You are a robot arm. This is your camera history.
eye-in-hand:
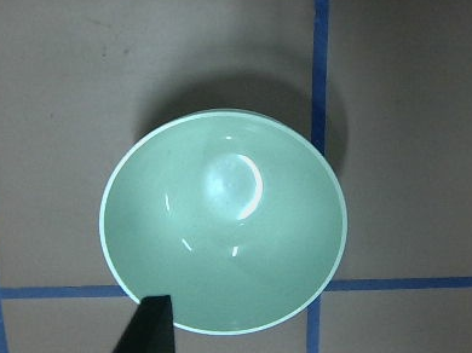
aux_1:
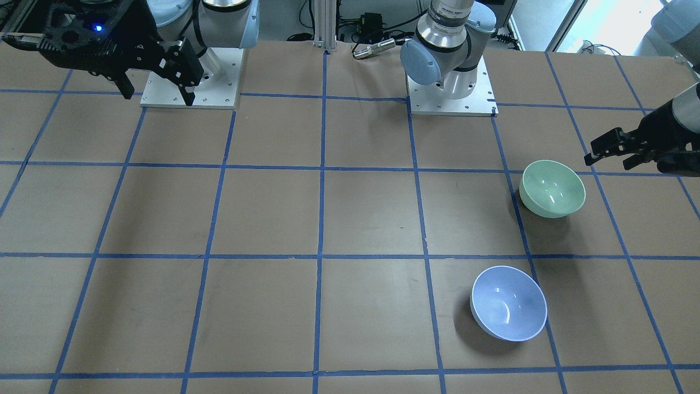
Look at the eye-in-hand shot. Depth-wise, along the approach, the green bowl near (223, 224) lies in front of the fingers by 22 centimetres.
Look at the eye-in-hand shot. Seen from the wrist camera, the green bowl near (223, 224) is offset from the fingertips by 6 centimetres to the left.
